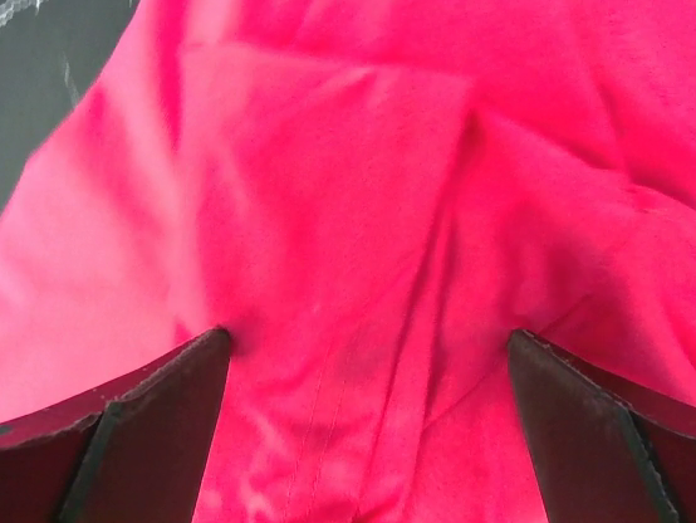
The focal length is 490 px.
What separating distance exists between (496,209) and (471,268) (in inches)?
0.70

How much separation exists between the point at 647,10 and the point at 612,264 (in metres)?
0.07

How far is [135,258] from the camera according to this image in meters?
0.16

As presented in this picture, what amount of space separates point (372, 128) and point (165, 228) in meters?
0.07

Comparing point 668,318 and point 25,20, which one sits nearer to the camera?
point 668,318

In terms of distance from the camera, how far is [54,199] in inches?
6.26

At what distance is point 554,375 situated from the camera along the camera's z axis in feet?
0.36

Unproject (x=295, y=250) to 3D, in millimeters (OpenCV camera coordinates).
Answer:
(-15, -3, 142)

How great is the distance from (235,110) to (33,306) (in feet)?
0.31

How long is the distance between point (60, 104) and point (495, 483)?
0.18 meters

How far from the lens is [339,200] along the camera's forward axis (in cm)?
14.1

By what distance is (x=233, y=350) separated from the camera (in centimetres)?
14.8

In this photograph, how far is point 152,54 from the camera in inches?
5.82

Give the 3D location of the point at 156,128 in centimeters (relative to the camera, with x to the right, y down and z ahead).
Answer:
(-5.7, -3.9, 14.9)

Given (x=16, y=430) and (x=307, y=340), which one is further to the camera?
(x=307, y=340)

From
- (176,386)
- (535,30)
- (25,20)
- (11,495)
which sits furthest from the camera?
(25,20)

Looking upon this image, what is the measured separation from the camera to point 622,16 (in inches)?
5.12

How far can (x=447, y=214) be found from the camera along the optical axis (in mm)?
137

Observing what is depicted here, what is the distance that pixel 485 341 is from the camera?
140 mm

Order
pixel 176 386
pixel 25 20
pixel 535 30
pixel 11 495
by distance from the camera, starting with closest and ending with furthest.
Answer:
pixel 11 495 < pixel 176 386 < pixel 535 30 < pixel 25 20

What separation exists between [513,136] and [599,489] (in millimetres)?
89

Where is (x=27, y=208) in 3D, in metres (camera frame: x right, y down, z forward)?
(-0.103, -0.017, 0.161)

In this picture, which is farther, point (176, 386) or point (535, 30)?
point (535, 30)
